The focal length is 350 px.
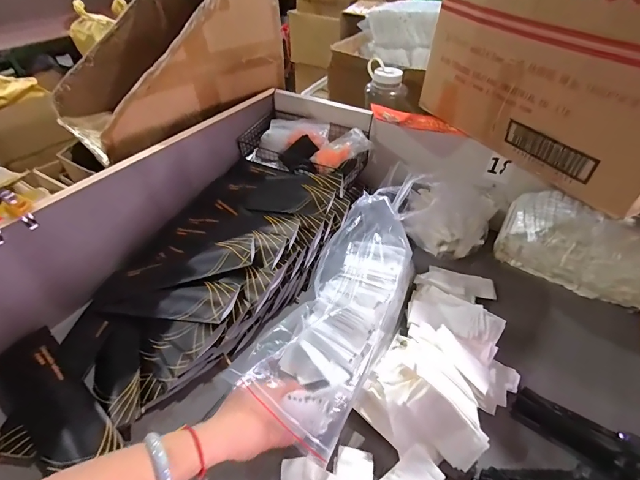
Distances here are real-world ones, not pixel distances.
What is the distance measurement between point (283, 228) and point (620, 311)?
627 millimetres

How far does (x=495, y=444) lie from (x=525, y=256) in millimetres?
372

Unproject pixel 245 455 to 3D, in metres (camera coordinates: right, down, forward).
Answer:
(-0.083, 0.240, 0.390)

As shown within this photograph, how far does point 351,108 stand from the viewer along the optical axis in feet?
2.747

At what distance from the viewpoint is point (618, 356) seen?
1.855 feet

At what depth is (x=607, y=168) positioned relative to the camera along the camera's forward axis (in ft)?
1.633

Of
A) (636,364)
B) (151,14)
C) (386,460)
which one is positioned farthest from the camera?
(151,14)

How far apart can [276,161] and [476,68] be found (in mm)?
436

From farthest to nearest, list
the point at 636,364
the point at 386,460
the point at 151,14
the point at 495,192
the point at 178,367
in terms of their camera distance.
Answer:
the point at 151,14 → the point at 495,192 → the point at 636,364 → the point at 178,367 → the point at 386,460

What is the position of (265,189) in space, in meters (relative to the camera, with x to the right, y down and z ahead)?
(-0.113, -0.105, 0.730)

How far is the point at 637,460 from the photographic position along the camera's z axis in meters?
0.427

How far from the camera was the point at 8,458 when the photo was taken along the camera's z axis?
0.451m

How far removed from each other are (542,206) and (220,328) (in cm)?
60.3

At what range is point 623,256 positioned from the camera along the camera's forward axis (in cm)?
59.2

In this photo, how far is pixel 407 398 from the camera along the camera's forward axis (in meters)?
0.431

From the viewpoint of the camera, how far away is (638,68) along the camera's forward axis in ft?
1.404

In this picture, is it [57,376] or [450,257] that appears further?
[450,257]

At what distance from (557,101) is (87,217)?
75.1cm

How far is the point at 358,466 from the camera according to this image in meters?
0.438

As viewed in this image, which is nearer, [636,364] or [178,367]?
[178,367]

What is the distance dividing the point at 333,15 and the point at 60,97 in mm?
1815

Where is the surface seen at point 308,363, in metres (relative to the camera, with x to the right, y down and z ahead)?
(-0.018, 0.189, 0.534)
